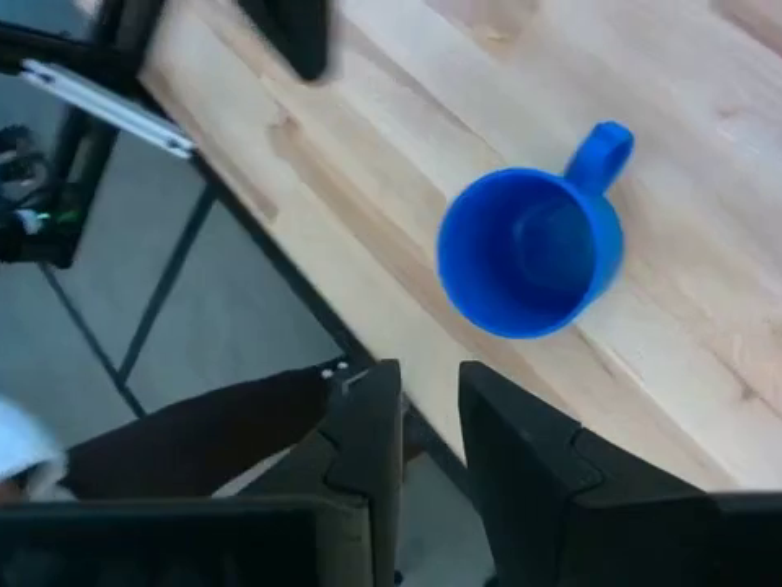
1. Which side would I find the bright blue mug at <528, 253> on relative to my fingers, left or right?
[A] left
[B] right
B
2. how far do the fingers have to go forward to get to the bright blue mug at <528, 253>
[A] 53 centimetres
[B] 11 centimetres
[C] 25 centimetres
[D] 5 centimetres
C
